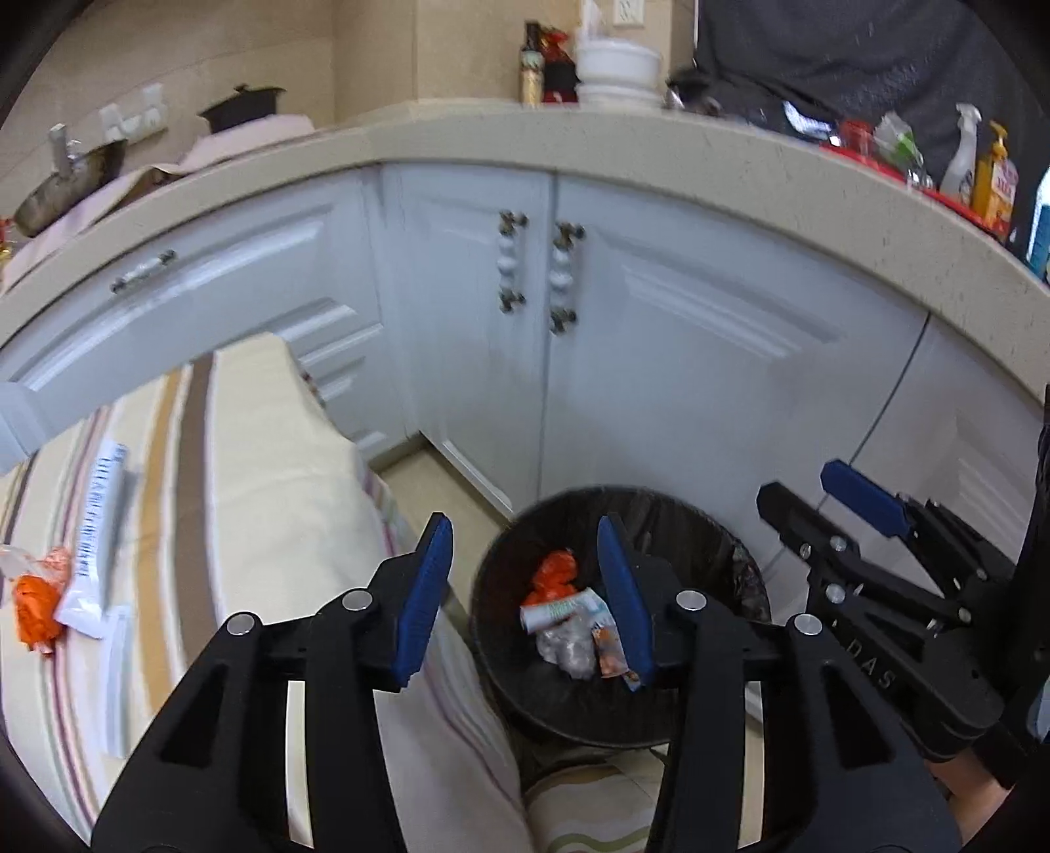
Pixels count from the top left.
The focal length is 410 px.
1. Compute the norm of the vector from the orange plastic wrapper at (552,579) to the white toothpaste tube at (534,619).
approx. 54 millimetres
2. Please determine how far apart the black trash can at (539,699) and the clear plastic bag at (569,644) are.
approx. 66 millimetres
